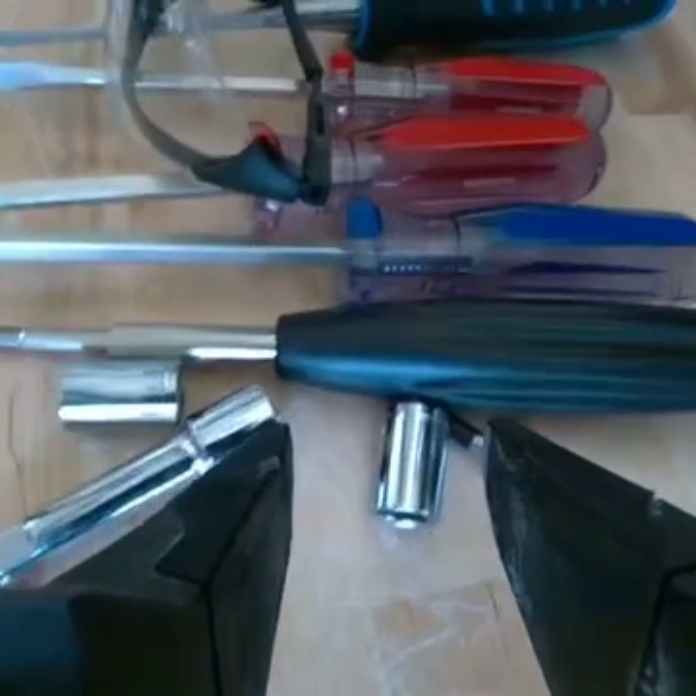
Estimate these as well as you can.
wrist-cam gripper alignment to the black handle near 503,356 ... right 3.1 cm, then up 0.2 cm
the small metal socket near 120,393 left or right of hand ... left
